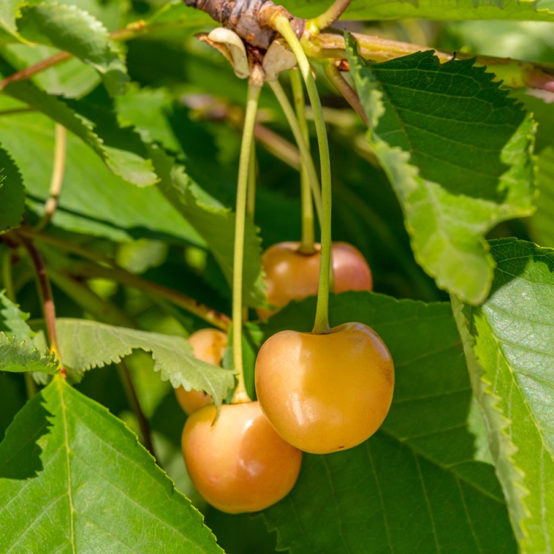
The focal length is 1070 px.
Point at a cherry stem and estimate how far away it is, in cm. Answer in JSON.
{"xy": [239, 237], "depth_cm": 18.7}
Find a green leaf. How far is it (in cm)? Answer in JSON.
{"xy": [448, 159], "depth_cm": 15.2}
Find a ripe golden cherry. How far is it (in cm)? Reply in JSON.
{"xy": [325, 386], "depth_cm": 16.2}
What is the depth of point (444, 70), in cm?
16.4
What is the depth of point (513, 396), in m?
0.169
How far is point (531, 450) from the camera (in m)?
0.165
